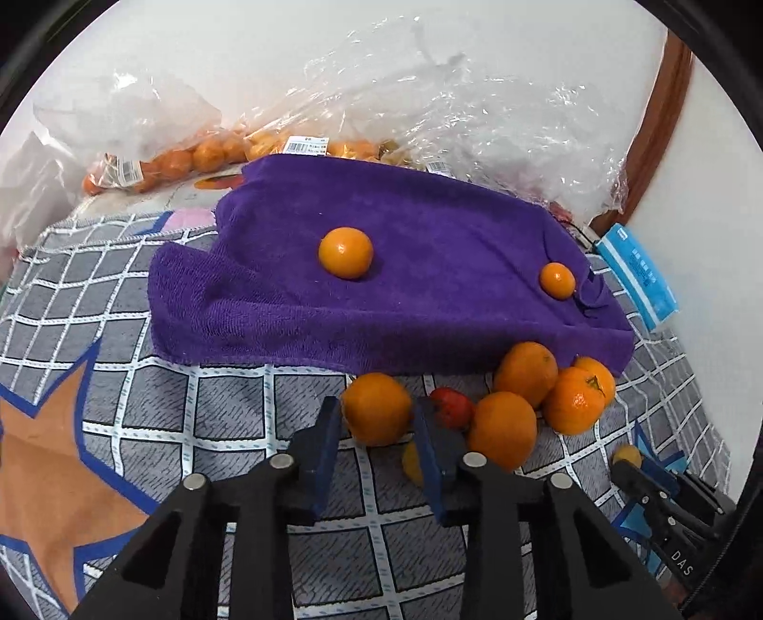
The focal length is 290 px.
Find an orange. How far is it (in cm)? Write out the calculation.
Location: (375, 403)
Opposite edges: (365, 374), (390, 443)
Apparent size = √((390 - 365)² + (443 - 374)²) = 73 px
Real size ≈ 3.3 cm
Depth = focal length × real size / apparent size = 290 × 3.3 / 73 = 13.1 cm
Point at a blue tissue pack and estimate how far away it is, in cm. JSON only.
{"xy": [615, 253], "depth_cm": 30.5}
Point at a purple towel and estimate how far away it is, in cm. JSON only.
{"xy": [448, 294], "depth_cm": 20.6}
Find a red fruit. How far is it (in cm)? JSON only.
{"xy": [454, 408], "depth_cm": 13.0}
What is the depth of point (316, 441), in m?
0.09
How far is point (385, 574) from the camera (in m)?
0.09
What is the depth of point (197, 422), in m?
0.12
